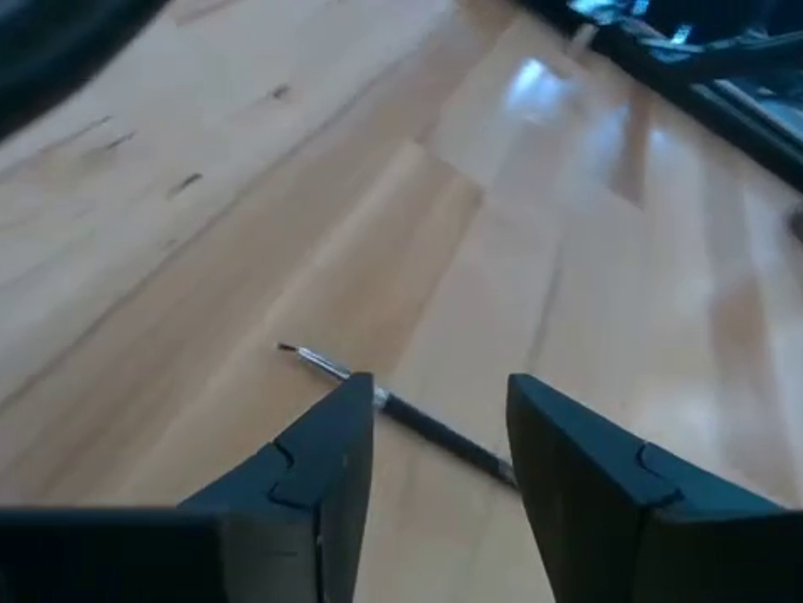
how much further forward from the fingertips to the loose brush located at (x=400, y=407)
Approx. 5.1 cm.
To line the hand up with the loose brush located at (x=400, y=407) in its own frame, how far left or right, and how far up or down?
0.9 cm left; 3.2 cm down.
